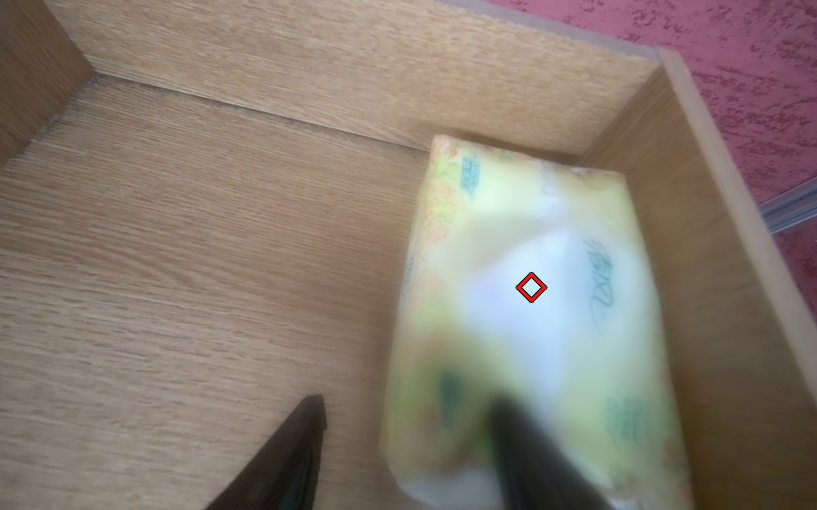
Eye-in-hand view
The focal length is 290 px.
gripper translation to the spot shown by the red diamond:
right 43 mm, up 33 mm and forward 20 mm
